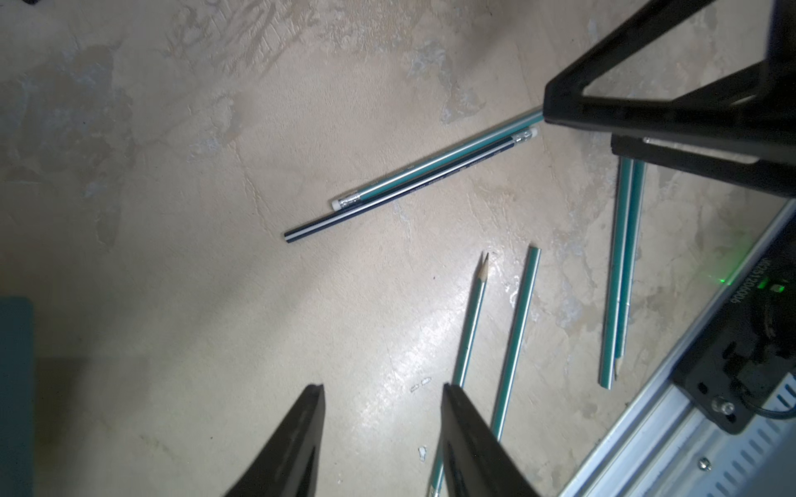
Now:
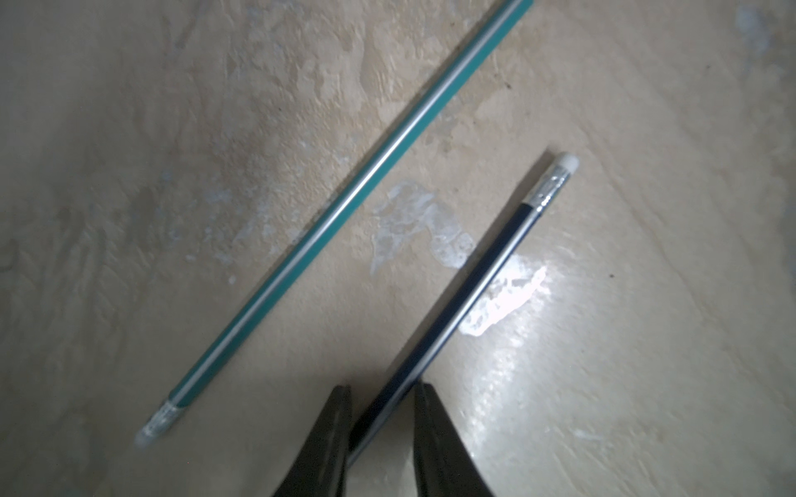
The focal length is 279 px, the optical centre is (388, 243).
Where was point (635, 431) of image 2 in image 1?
[502, 188]
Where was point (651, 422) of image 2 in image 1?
[509, 187]
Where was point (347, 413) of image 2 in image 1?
on the gripper
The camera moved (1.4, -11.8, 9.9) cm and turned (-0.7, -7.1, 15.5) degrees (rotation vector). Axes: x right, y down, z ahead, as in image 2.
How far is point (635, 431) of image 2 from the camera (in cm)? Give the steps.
Same point in image 1: (502, 188)
Lens distortion: small, but non-square pixels can throw off triangulation
Depth ≈ 8.8 cm
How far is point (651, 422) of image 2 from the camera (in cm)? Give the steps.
Same point in image 1: (509, 187)
Lens distortion: small, but non-square pixels can throw off triangulation
Depth ≈ 8.7 cm
